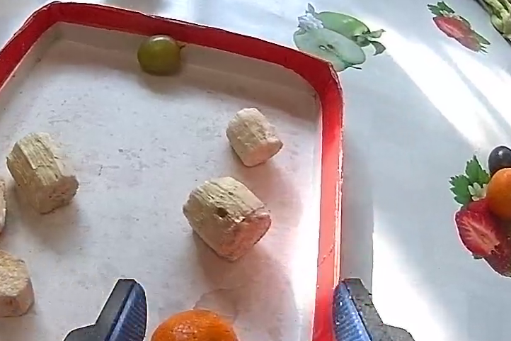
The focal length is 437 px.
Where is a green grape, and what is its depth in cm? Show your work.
Position in the image: (157, 55)
Endpoints: (136, 56), (181, 56)
Span in the image = 181 - 136 = 45 px
Actual span: about 2.9 cm
Depth = focal length * actual span / span in the image = 437 * 2.9 / 45 = 28.2 cm
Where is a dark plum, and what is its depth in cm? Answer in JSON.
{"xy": [504, 157], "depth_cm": 27.3}
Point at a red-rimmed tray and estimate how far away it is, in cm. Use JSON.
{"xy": [334, 164], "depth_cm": 23.2}
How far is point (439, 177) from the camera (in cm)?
27.8
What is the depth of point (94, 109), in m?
0.25
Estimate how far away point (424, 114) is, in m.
0.31
